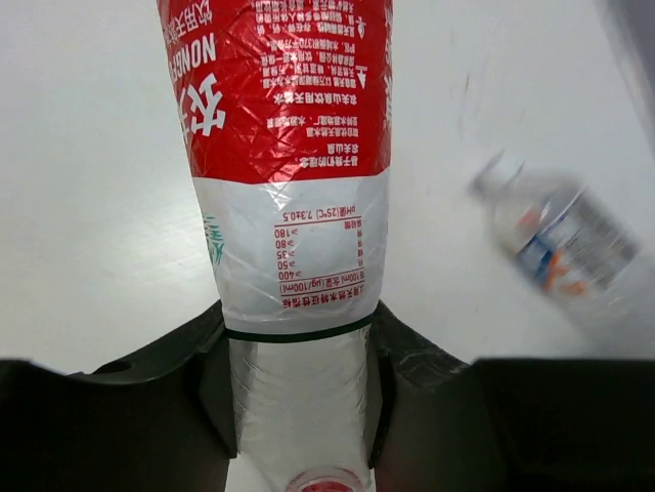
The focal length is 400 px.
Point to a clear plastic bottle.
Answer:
[289,154]

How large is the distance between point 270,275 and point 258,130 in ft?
0.102

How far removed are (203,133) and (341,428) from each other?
0.082 metres

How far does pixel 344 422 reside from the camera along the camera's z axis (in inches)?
4.23

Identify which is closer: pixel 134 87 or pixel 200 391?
pixel 200 391

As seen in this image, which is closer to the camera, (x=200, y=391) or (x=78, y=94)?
(x=200, y=391)

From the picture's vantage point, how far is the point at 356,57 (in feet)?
0.273

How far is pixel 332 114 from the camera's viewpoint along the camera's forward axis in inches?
3.26

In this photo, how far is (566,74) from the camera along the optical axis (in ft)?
1.316

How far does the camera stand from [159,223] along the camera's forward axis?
1.114 ft

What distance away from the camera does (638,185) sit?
399 millimetres

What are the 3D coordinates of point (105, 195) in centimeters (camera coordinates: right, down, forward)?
(-18.0, -4.6, 33.6)

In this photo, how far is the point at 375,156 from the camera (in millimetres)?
91

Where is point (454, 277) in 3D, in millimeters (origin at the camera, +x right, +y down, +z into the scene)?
(124, 25, 367)

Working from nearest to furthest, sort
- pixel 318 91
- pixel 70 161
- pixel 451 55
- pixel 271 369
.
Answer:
pixel 318 91 < pixel 271 369 < pixel 70 161 < pixel 451 55

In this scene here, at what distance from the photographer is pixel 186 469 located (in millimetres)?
76

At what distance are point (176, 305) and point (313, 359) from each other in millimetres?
264

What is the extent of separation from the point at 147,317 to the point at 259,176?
0.290m
